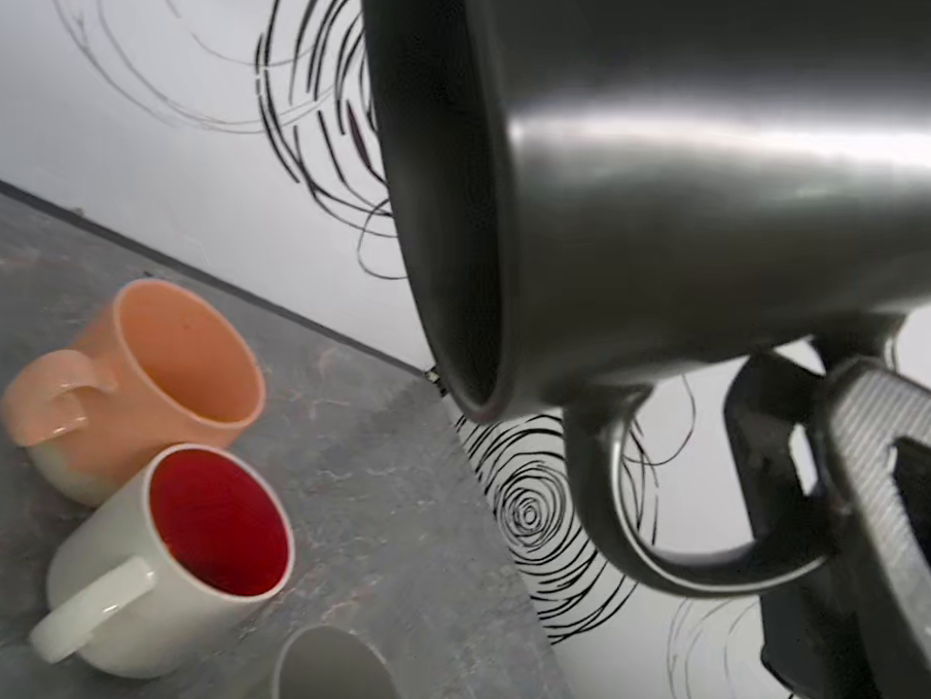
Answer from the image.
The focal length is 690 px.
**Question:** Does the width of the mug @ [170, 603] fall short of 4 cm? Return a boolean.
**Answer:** false

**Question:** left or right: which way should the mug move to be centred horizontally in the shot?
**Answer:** right

